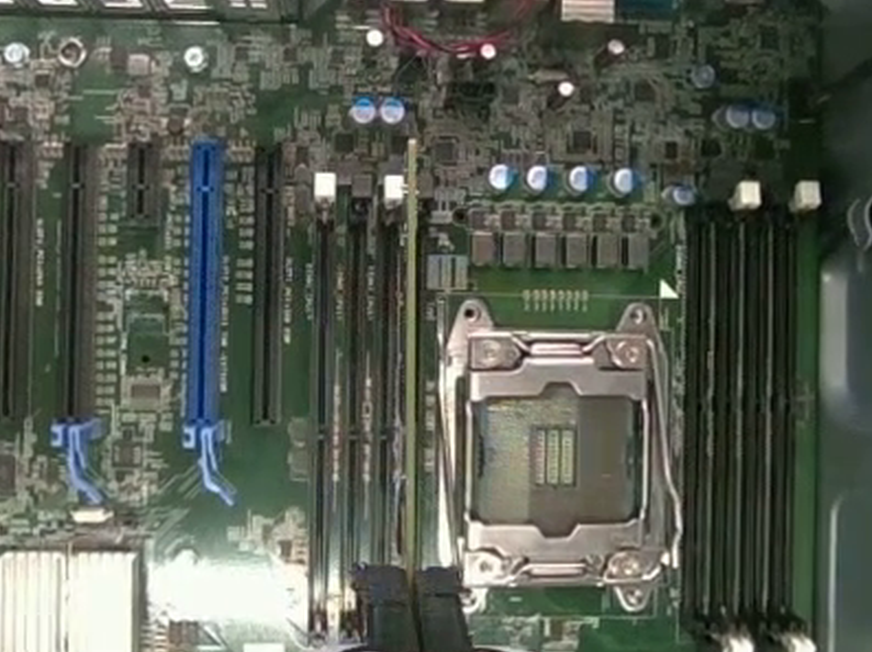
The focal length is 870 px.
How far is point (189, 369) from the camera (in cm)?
27.8
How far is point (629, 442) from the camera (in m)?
0.287
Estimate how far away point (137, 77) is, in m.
0.285
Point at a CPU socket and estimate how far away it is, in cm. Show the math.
Location: (556, 492)
Endpoints: (560, 332), (560, 582)
Span in pixels = 582 − 332 = 250 px
Physical span ≈ 8.2 cm
Depth = focal length × physical span / span in pixels = 870 × 8.2 / 250 = 28.5 cm
